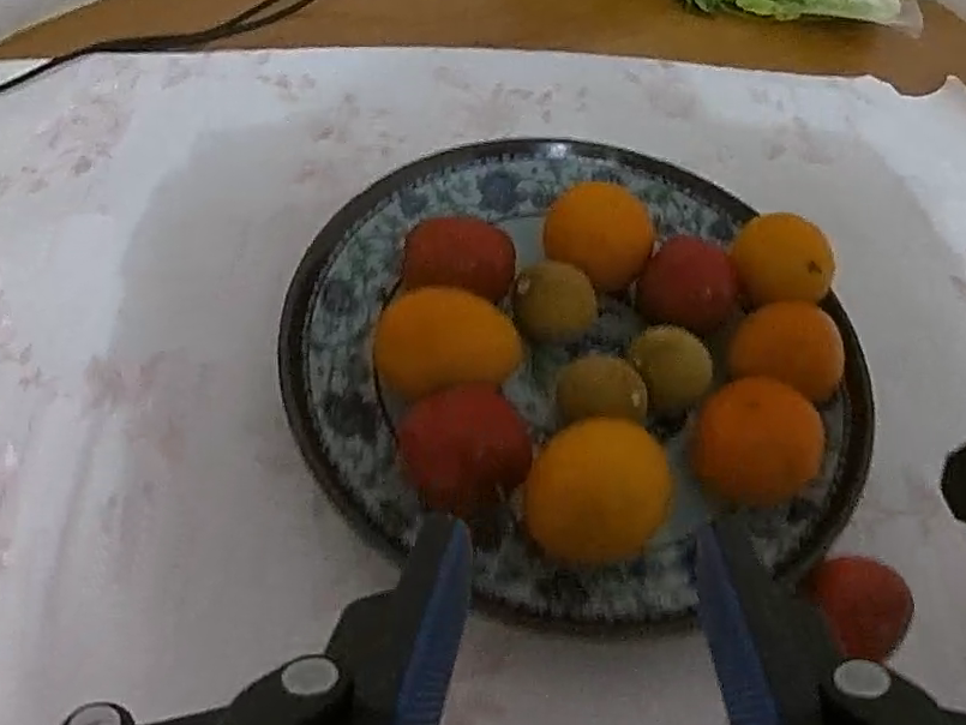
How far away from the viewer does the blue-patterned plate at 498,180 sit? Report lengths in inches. about 9.9 in
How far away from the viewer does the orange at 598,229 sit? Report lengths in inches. about 8.7 in
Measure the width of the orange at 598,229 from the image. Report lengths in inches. about 1.3 in
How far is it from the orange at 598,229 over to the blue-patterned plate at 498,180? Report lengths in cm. about 5.2 cm
